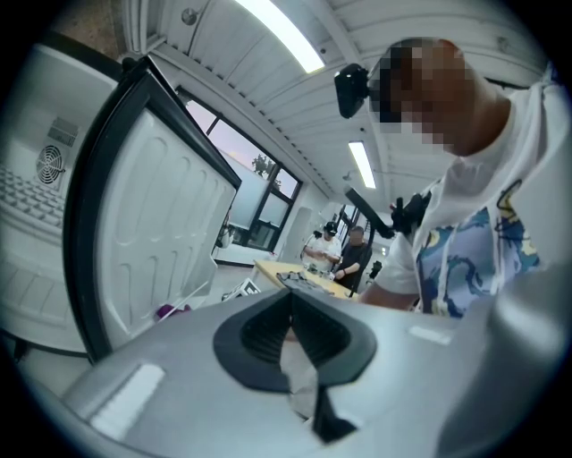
Operator: Under 150cm from the camera, the point at x=328, y=145? Reply YES or NO.
Robot: NO
Operator: How far is it from the point at x=328, y=145 over to the point at x=400, y=193?
Robot: About 180cm, straight-line.
Operator: Find the distance between the point at x=342, y=148 and the camera.
Robot: Roughly 205cm from the viewpoint.
Operator: Find the distance between the point at x=234, y=163 and the point at x=222, y=267.
Robot: They're about 193cm apart.
